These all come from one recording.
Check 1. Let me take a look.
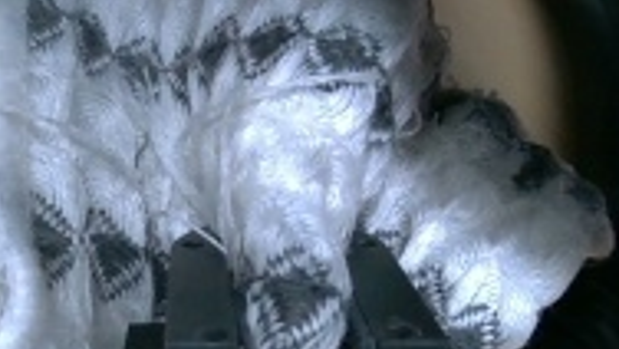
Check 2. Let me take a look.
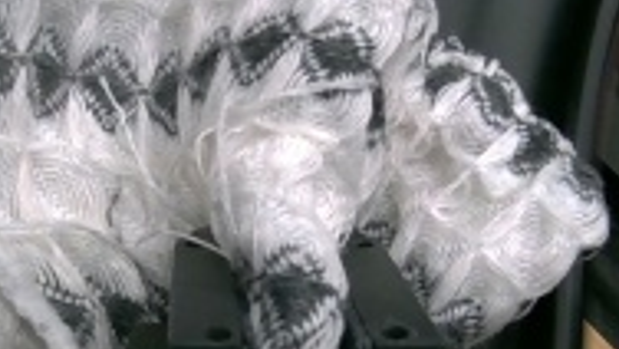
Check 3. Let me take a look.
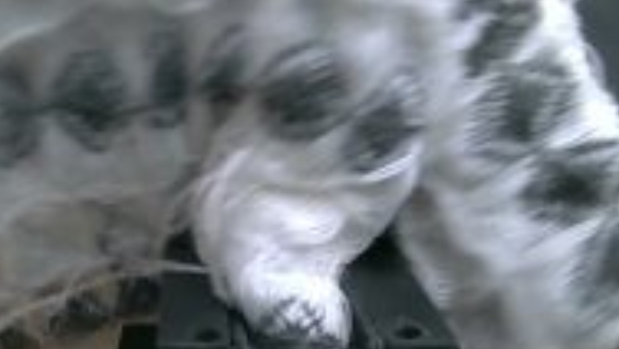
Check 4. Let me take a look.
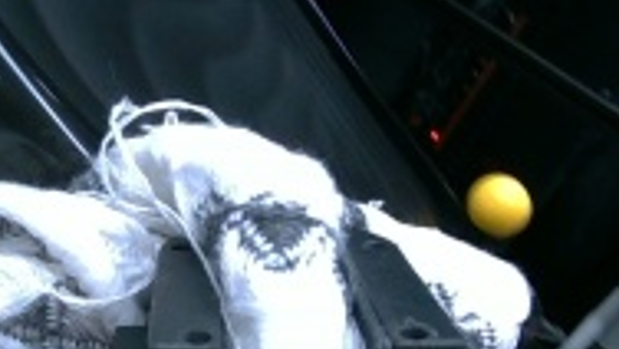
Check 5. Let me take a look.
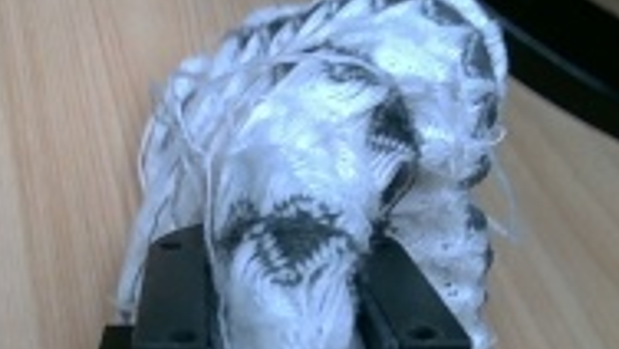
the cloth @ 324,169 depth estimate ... 94 millimetres
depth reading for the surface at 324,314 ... 82 millimetres
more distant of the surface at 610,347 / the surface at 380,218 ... the surface at 610,347
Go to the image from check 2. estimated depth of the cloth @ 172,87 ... 113 millimetres
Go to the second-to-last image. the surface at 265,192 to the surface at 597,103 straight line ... 1198 millimetres
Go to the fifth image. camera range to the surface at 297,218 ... 89 millimetres
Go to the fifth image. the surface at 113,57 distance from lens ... 187 millimetres
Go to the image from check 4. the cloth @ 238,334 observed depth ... 80 millimetres
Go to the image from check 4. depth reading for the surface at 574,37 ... 1748 millimetres
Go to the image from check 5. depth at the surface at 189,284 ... 87 millimetres
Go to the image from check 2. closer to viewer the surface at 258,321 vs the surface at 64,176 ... the surface at 258,321
